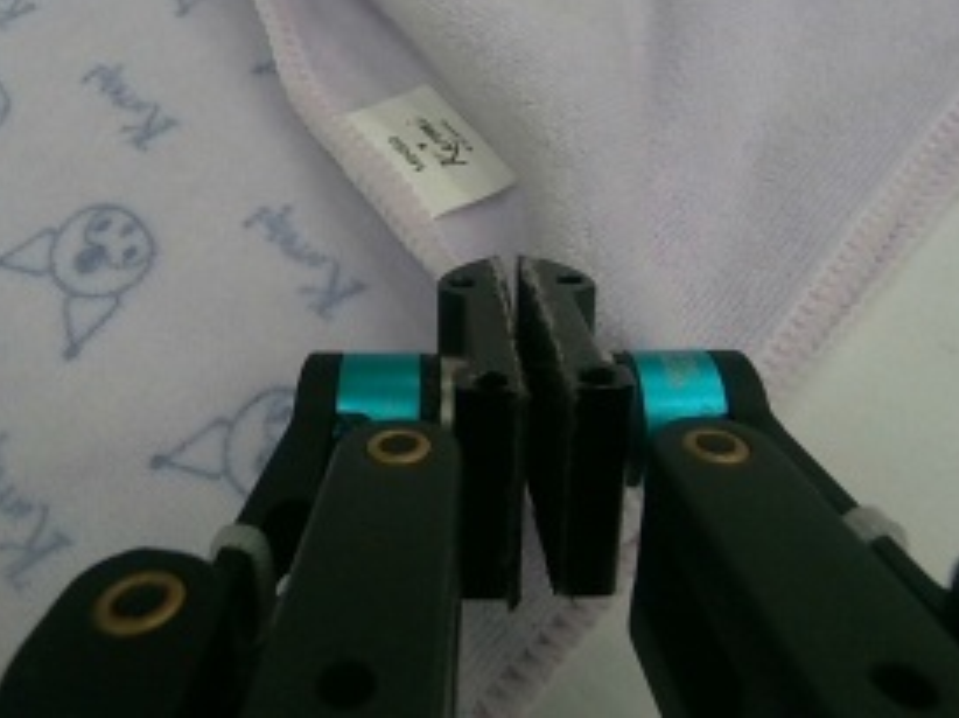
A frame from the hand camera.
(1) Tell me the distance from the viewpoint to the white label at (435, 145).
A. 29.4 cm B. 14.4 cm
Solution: B
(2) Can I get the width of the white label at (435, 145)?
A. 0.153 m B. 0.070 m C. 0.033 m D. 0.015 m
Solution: D
